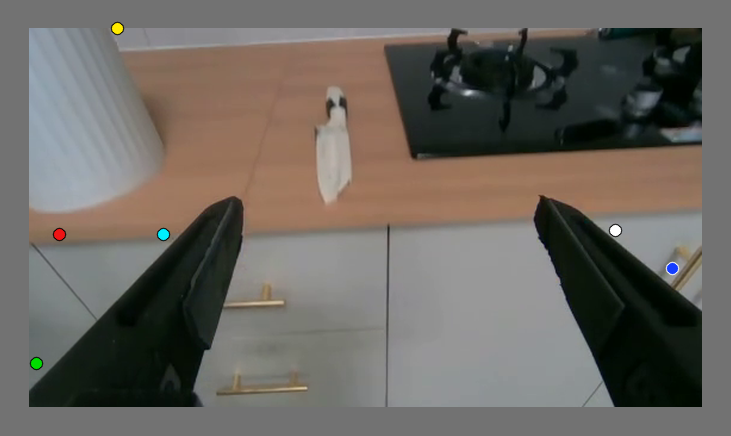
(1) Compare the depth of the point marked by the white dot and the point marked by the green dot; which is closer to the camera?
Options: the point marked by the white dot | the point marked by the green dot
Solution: the point marked by the white dot
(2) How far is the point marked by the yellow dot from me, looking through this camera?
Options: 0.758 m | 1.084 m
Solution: 0.758 m
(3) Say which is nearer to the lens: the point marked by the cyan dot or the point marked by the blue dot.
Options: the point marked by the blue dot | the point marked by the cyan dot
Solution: the point marked by the cyan dot
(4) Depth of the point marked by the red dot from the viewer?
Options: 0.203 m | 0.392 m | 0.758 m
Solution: 0.392 m
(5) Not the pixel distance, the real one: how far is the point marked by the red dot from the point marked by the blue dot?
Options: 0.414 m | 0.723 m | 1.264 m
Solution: 0.723 m
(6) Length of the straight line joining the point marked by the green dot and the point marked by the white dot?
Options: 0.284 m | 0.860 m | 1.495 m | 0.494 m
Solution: 0.860 m
